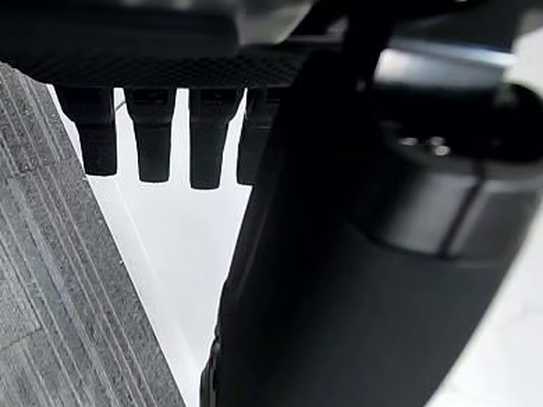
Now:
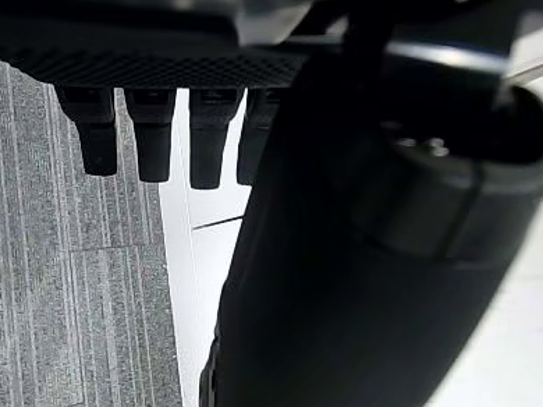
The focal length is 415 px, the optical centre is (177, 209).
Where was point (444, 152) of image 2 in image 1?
on the gripper
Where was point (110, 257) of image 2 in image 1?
[23, 183]
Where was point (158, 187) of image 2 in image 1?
[52, 98]
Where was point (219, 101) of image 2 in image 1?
on the gripper
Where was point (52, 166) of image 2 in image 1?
out of view
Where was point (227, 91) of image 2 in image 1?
on the gripper
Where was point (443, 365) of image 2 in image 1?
on the gripper
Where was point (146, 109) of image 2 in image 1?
on the gripper
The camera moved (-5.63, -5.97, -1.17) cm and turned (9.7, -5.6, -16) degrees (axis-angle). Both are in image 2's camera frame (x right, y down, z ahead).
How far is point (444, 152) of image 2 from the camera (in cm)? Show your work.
Same point in image 1: it moves with the camera, so can't triangulate
Depth by eye ≈ 4.6 cm
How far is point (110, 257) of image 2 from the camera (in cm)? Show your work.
Same point in image 1: (23, 183)
Lens distortion: small
Corrected for the turn = (23, 183) rotated by (-9.7, 5.6, 16) degrees = (71, 218)
Shift in x = 71 - 110 = -39 px
Pixels from centre = 71 - 177 = -106 px
Depth = (focal length × move right - pixels from centre × move ahead) / shift = (415 × (-5.63) - (-106) × (-1.17)) / (-39) = (-2336.45 - 124.02) / (-39) = -2460.47 / (-39) = 63.1 cm
